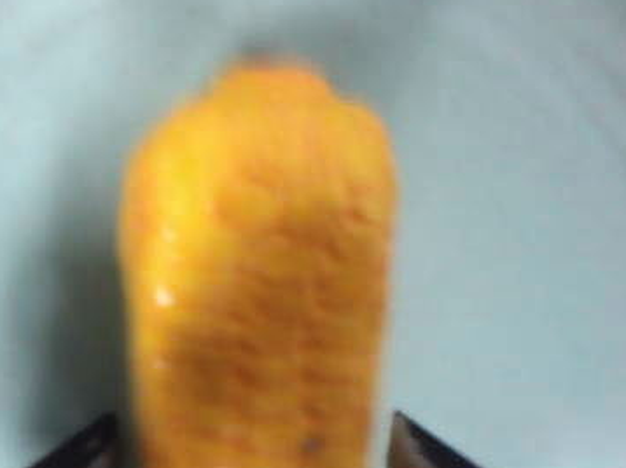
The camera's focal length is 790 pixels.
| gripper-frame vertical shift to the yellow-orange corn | 22mm up |
